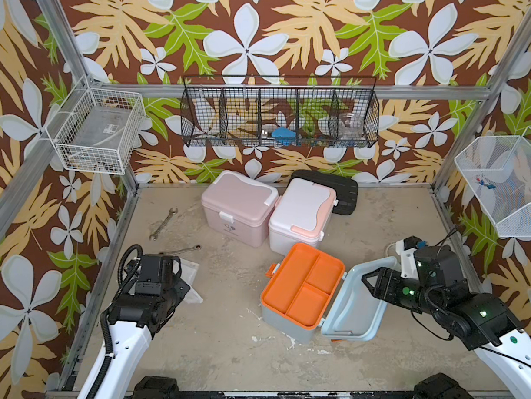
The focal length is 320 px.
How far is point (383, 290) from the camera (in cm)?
63.5
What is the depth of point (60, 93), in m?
0.841
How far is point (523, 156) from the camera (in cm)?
84.5
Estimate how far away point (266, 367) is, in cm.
82.9
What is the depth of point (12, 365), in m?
0.675
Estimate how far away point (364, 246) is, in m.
1.059
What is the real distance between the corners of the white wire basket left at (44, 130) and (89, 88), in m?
0.214
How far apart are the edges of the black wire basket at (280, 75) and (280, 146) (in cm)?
21.1
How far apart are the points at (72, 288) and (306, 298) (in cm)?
65.5
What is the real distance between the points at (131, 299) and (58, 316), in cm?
42.7
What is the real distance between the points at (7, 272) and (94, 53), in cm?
60.8
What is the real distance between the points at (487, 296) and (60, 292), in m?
0.958
